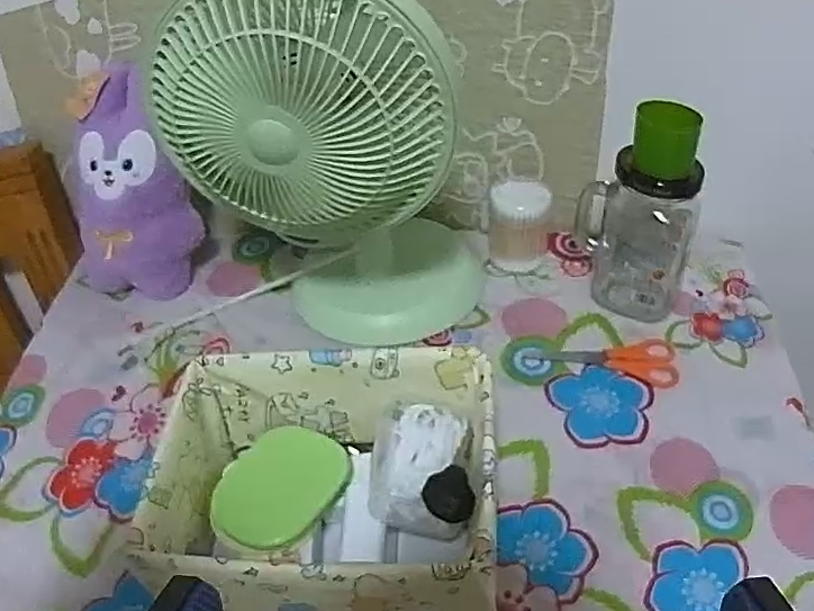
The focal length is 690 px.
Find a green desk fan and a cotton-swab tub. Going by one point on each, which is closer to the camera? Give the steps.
Green desk fan: pixel (307, 135), depth ≈ 38.5 cm
Cotton-swab tub: pixel (518, 227), depth ≈ 60.0 cm
Comparison: 38.5 < 60.0
Answer: green desk fan
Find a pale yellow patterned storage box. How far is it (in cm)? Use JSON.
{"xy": [350, 595], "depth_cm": 33.6}
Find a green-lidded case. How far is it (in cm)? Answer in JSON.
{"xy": [280, 486], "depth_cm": 41.6}
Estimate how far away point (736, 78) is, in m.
0.562
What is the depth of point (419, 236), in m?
0.635
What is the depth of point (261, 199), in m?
0.437
